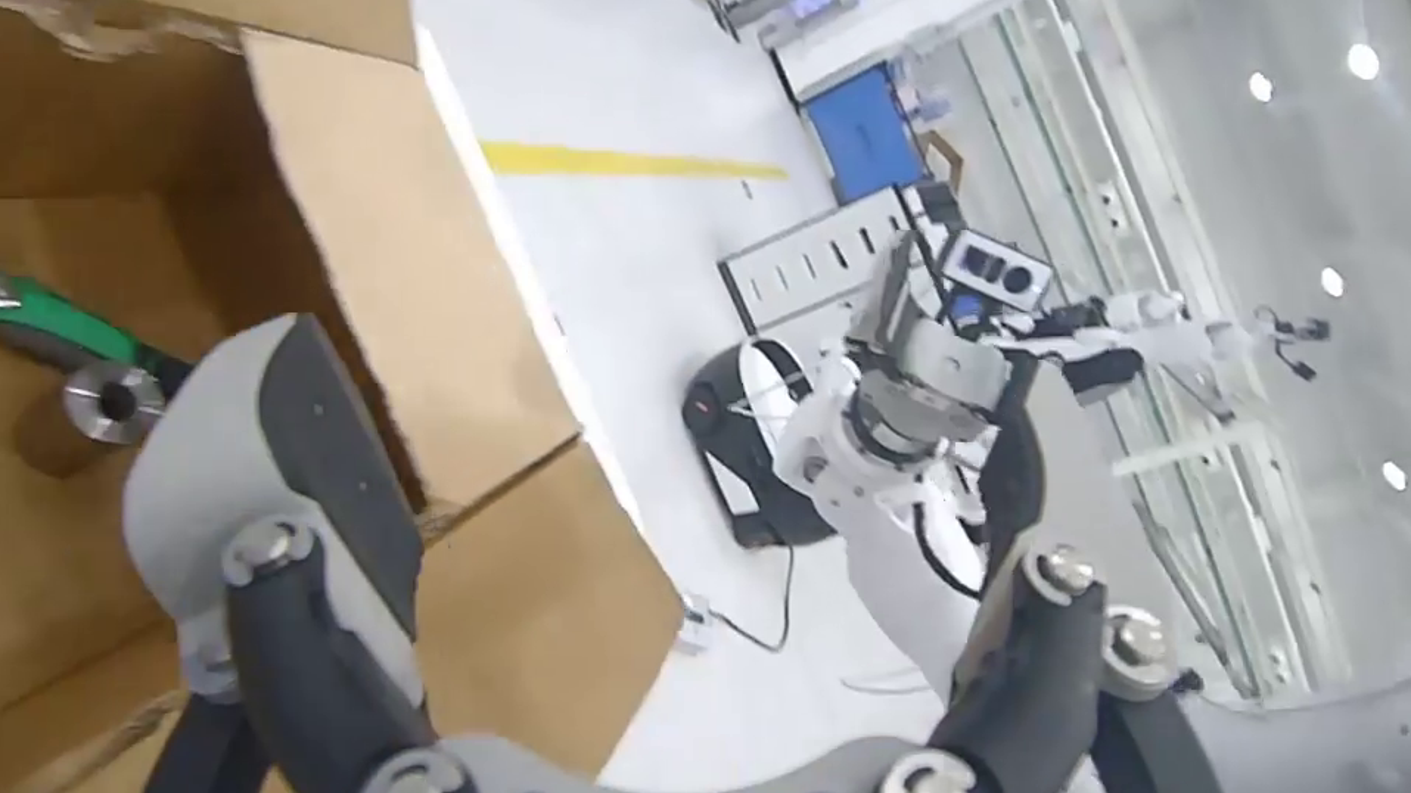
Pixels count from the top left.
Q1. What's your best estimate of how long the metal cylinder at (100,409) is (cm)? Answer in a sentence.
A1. At its longest, the metal cylinder at (100,409) measures roughly 6.5 centimetres.

